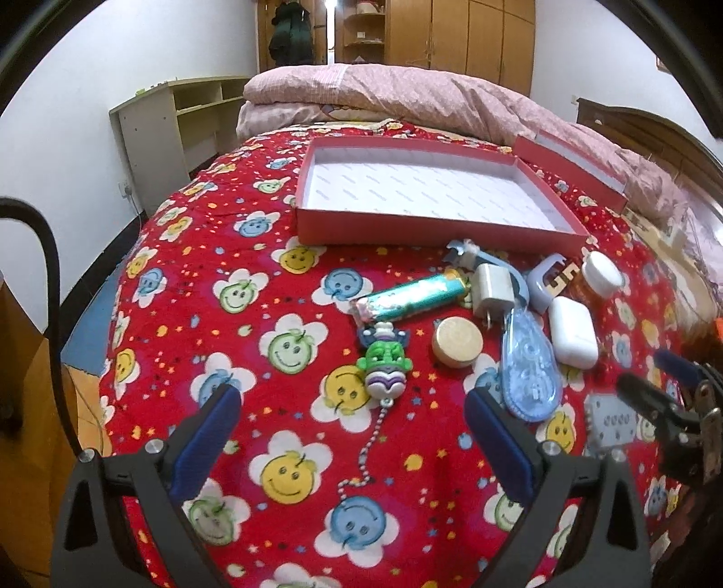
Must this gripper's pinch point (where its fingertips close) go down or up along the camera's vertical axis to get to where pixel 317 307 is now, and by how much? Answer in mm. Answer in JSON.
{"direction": "up", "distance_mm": 36}

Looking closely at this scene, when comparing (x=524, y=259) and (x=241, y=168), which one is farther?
(x=241, y=168)

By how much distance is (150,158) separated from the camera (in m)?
0.933

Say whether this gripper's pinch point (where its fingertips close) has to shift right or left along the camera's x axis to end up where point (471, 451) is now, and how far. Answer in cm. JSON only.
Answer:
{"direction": "right", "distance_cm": 6.5}

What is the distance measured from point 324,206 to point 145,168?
1.378 metres

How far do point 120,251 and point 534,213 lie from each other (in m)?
1.577

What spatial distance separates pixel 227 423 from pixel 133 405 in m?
0.093

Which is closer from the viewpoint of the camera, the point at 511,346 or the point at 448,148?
the point at 511,346

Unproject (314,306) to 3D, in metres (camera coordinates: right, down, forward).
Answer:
(-0.023, -0.002, 0.178)

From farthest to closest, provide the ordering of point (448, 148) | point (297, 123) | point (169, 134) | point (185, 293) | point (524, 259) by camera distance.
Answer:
point (169, 134) → point (297, 123) → point (448, 148) → point (524, 259) → point (185, 293)

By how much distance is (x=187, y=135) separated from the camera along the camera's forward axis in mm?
1279

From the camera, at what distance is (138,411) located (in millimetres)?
125

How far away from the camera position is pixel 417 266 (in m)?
0.199

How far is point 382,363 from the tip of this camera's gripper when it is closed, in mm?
20

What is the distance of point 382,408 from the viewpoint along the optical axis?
0.136 m

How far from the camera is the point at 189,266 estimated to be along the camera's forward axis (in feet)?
0.624

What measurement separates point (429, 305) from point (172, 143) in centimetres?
136.5

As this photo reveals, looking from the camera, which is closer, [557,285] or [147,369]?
[147,369]

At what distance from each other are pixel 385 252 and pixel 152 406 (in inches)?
7.66

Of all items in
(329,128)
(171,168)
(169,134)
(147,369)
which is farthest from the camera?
(171,168)

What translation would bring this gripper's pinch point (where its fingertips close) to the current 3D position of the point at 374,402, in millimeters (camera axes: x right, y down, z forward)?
(13, 15, 12)

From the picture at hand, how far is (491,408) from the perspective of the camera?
86 mm

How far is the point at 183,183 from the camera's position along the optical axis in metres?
1.060

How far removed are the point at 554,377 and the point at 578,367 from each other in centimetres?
3.7

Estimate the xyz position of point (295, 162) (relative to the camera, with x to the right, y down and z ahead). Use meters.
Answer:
(-0.070, -0.189, 0.316)

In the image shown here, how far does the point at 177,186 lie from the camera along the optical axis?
1.063 metres

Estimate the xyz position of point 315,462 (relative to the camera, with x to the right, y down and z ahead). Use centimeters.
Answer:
(-1.8, 7.6, 12.3)
